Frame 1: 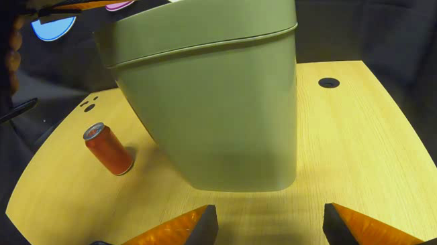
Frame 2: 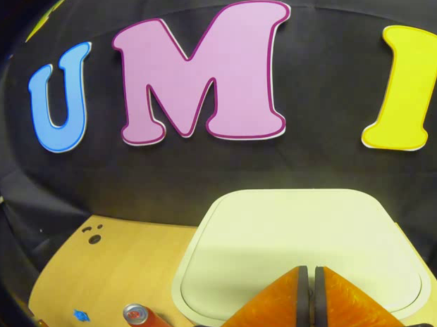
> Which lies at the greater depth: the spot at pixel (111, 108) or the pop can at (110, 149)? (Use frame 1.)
The spot at pixel (111, 108).
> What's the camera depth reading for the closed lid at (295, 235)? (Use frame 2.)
19.4cm from the camera.
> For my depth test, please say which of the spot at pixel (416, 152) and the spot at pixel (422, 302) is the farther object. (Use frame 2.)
It would be the spot at pixel (416, 152).
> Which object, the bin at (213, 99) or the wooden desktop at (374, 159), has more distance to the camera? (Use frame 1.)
It would be the wooden desktop.
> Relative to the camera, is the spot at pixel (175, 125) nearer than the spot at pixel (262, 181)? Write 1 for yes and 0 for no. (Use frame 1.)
1
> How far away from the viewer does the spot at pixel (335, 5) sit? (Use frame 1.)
About 40.6cm.
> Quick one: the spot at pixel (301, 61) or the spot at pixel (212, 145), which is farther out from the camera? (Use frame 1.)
The more distant is the spot at pixel (301, 61).
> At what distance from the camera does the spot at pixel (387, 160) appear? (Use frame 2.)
Approximately 38.1cm.
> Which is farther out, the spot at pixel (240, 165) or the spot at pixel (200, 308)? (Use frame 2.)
The spot at pixel (240, 165) is further away.
